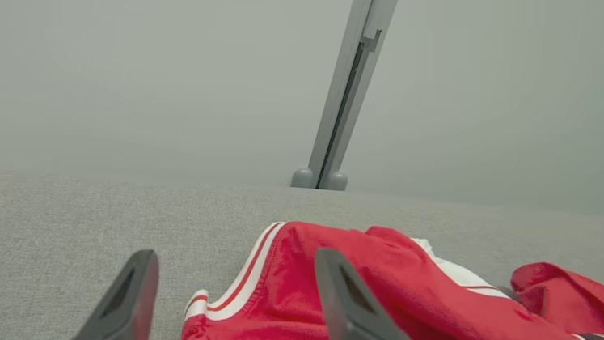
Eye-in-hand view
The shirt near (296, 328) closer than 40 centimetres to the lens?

yes

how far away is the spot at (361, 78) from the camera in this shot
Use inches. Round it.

29 inches

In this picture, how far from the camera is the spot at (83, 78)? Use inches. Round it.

24 inches

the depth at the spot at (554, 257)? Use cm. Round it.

43 centimetres

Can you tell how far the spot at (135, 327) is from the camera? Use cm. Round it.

7 centimetres

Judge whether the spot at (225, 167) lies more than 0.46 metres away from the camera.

yes

